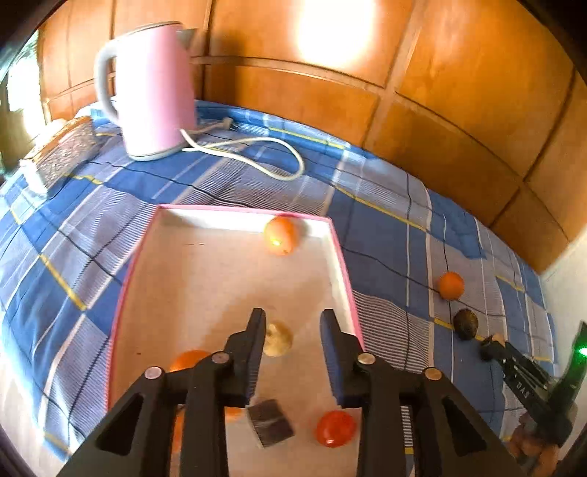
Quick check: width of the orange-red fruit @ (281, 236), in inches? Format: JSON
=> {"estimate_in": 1.2}
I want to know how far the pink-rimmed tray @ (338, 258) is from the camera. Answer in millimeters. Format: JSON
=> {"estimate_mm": 210}
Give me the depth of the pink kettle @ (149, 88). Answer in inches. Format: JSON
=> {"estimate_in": 8.4}
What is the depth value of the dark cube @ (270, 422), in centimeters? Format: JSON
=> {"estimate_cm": 11.1}
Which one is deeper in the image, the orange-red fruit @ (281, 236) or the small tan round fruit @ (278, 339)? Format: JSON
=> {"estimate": "orange-red fruit"}
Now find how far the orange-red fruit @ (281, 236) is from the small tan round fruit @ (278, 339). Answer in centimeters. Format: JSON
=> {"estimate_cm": 9.9}
